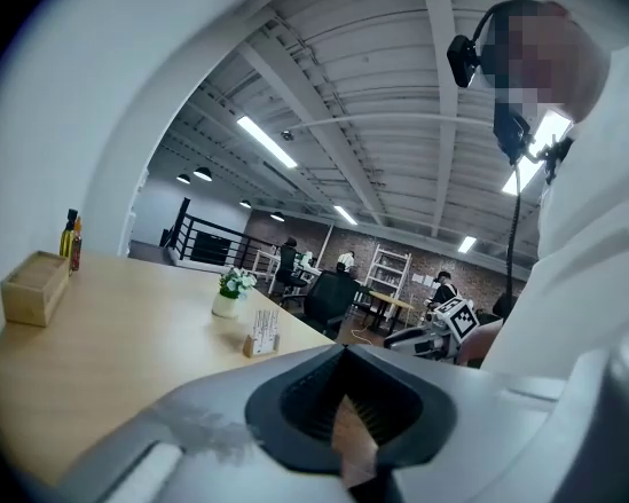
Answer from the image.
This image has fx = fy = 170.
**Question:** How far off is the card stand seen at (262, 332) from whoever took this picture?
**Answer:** 0.478 meters.

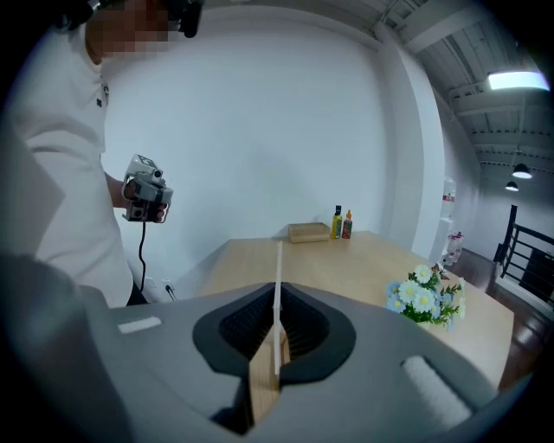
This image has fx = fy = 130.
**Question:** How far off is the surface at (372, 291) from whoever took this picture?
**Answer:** 0.339 meters.

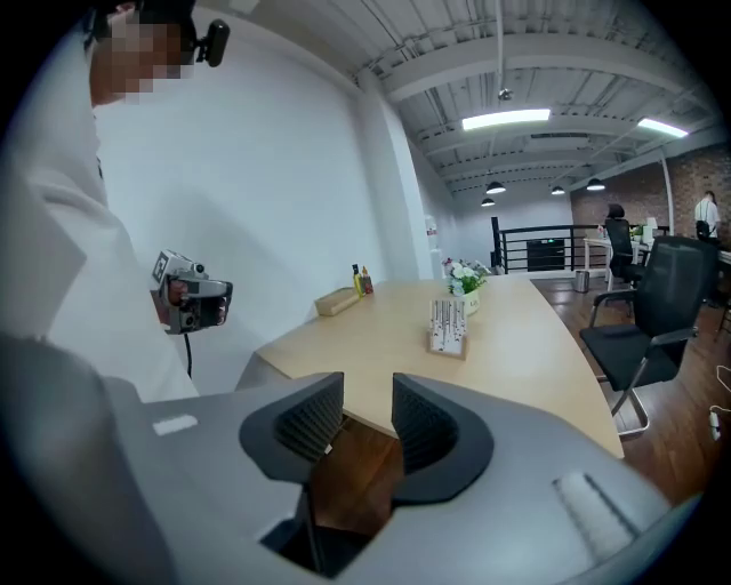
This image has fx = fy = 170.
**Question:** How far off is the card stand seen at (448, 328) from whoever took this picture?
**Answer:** 0.405 meters.

